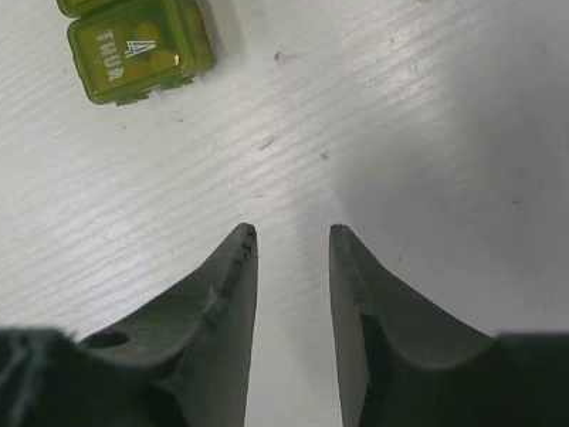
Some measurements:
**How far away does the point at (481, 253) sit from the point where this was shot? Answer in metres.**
About 0.18 m.

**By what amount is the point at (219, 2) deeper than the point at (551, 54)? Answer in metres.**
It's 0.03 m farther away.

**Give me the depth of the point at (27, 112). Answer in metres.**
That's 0.22 m.

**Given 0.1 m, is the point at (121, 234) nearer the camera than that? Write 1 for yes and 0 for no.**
0

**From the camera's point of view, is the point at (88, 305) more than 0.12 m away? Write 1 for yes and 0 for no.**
1

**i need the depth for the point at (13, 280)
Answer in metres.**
It's roughly 0.24 m from the lens.

